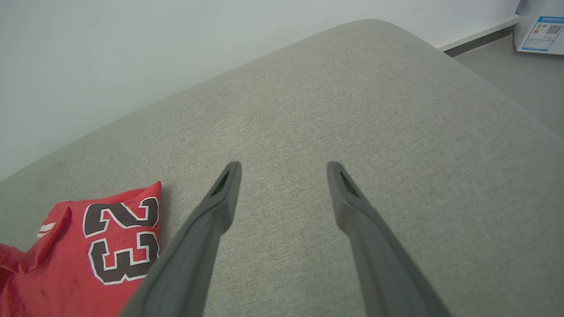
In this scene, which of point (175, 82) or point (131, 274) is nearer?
point (131, 274)

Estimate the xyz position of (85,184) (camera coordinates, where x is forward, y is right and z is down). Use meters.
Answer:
(0.342, -0.321, 0.046)

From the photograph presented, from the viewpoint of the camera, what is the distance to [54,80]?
0.529m

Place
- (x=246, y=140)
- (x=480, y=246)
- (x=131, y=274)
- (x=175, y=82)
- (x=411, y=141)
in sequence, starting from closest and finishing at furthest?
(x=480, y=246) → (x=131, y=274) → (x=411, y=141) → (x=246, y=140) → (x=175, y=82)

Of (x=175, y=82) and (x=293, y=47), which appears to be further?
(x=175, y=82)

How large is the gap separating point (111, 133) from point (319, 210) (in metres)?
0.452

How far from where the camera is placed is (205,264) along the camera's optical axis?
6.8 cm

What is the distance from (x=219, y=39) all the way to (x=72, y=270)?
0.539 meters

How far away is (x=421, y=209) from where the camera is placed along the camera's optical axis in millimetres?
194

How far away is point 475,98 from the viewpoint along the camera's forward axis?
241mm

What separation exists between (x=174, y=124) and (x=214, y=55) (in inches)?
11.68

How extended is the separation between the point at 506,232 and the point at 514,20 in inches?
35.26

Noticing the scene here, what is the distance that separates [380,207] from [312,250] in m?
0.075

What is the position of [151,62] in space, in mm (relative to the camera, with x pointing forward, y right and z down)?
(550, -335, -242)

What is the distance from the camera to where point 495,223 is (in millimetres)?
172

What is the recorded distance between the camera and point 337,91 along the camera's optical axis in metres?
0.303

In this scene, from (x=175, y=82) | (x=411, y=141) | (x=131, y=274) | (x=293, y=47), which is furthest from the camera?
(x=175, y=82)

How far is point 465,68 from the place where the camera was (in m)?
0.273

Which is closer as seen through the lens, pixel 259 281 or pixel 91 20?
pixel 259 281

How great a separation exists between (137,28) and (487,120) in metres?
0.669

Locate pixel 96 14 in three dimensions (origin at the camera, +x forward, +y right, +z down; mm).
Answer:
(453, -408, -313)

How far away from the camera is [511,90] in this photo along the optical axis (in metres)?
0.588

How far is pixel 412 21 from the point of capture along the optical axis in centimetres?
61.0
